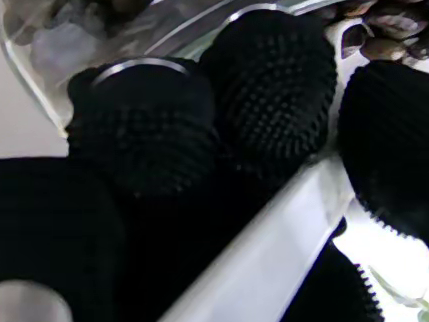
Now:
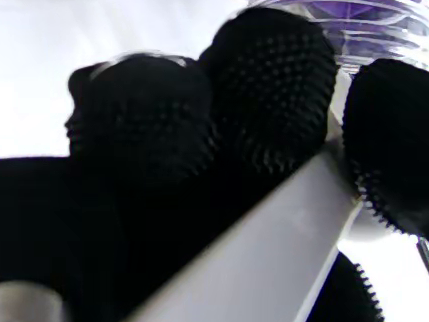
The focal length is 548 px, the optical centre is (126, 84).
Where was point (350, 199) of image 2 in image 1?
on the gripper
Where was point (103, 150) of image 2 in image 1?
on the gripper
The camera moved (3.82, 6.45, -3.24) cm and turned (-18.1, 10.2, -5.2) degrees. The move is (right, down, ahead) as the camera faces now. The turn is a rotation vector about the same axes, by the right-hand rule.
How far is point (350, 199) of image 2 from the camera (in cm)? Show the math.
In image 1: it moves with the camera, so can't triangulate
Depth ≈ 8.7 cm
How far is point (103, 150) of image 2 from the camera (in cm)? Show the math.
In image 1: it moves with the camera, so can't triangulate
Depth ≈ 7.3 cm
